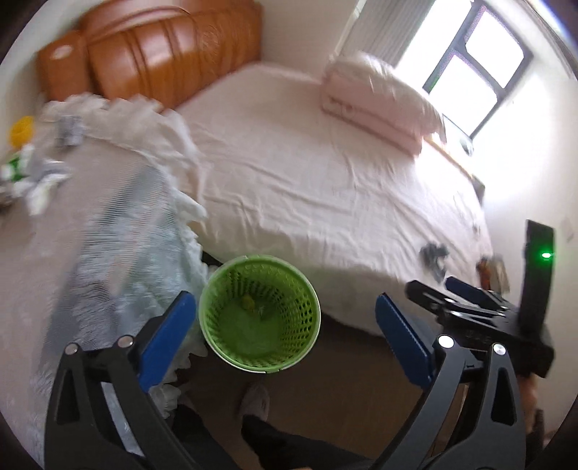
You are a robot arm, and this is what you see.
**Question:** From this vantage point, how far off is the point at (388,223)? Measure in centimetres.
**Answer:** 73.9 cm

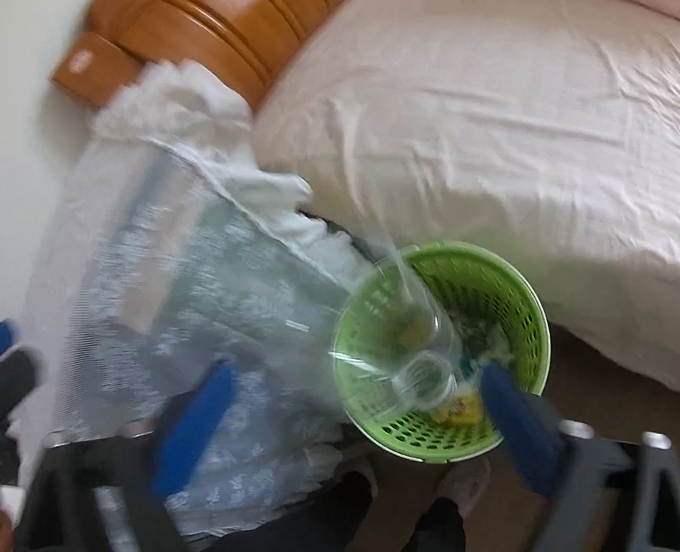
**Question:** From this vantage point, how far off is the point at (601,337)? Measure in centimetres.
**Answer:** 37.8 cm

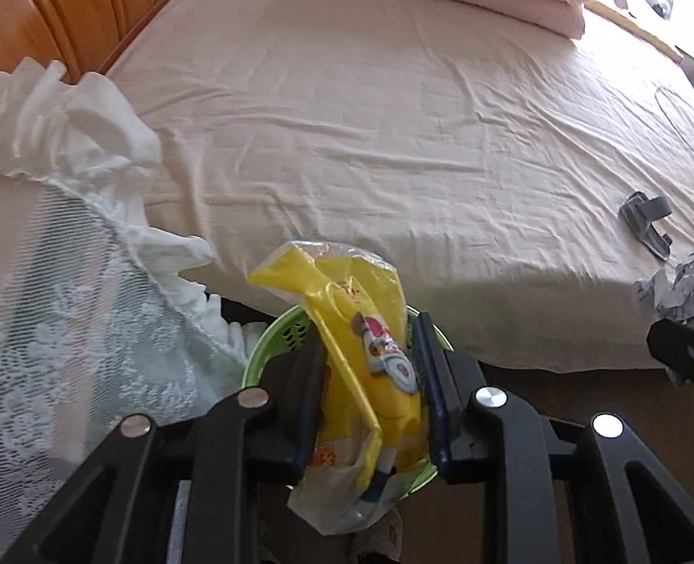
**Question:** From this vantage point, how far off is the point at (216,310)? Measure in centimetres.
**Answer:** 45.1 cm

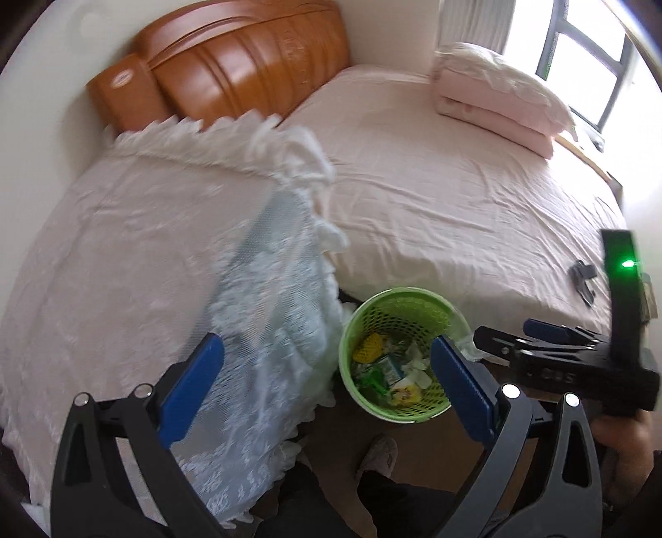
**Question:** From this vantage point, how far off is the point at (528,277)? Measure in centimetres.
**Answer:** 51.5 cm

